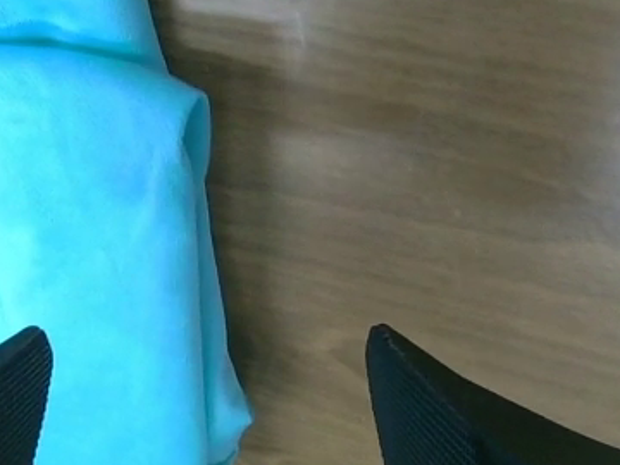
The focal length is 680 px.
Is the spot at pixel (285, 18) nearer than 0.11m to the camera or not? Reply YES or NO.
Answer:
NO
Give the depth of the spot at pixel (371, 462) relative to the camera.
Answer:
24.4cm
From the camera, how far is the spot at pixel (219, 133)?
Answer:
19.1cm
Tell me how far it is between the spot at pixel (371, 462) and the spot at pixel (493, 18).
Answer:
15.8cm
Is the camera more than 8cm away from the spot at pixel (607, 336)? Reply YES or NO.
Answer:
YES
